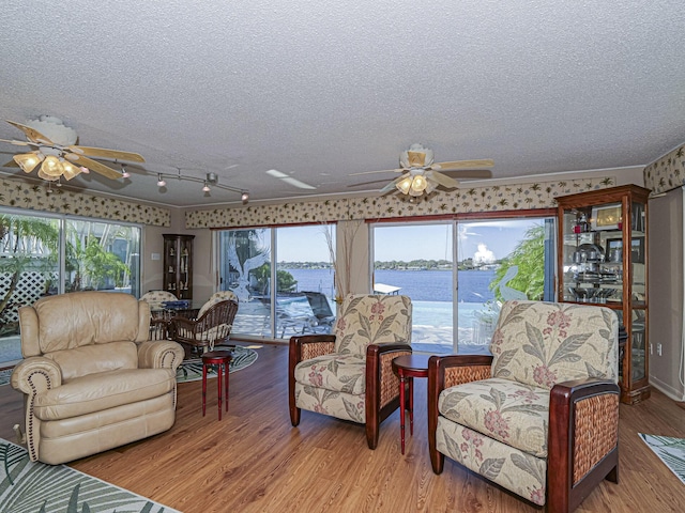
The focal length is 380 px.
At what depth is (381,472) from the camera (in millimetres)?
2391

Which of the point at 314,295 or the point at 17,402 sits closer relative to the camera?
the point at 17,402

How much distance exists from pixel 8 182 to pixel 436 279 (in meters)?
5.65

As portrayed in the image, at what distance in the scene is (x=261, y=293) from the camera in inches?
263

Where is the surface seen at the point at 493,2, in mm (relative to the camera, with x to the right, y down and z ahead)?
(640, -1073, 1602)

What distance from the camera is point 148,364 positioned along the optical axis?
122 inches

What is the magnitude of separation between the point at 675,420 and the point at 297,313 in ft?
15.9

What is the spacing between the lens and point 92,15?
169cm

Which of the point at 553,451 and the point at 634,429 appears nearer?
the point at 553,451

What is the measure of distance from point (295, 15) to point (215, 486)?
2.56m

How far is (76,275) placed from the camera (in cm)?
568

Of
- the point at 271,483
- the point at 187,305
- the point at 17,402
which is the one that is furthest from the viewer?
the point at 187,305

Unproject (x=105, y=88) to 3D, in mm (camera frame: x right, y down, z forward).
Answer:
(-1482, -1054, 2371)

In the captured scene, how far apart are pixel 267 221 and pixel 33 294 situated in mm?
3369

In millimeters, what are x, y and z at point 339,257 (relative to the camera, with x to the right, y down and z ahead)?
(-41, 8, 5875)

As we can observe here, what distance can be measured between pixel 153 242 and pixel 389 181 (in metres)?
4.43

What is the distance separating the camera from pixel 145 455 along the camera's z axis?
2594mm

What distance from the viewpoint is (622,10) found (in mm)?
1640

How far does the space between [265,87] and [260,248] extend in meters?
4.50

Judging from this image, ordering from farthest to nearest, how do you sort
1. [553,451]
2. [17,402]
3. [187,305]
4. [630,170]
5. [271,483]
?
1. [187,305]
2. [630,170]
3. [17,402]
4. [271,483]
5. [553,451]

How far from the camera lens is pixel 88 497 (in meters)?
2.11

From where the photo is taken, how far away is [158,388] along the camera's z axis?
2826 mm

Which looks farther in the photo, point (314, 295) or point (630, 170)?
point (314, 295)
